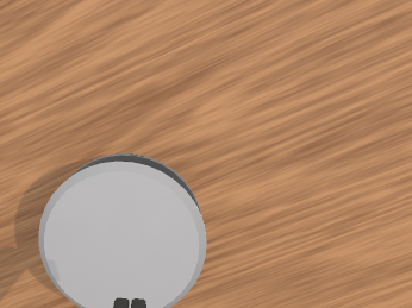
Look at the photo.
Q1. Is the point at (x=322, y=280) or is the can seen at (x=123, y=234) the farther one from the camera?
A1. the point at (x=322, y=280)

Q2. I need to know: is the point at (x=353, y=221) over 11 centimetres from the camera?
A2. yep

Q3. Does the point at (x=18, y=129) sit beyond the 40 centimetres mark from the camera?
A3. nope

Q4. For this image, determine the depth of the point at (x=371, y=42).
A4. 21.9 centimetres

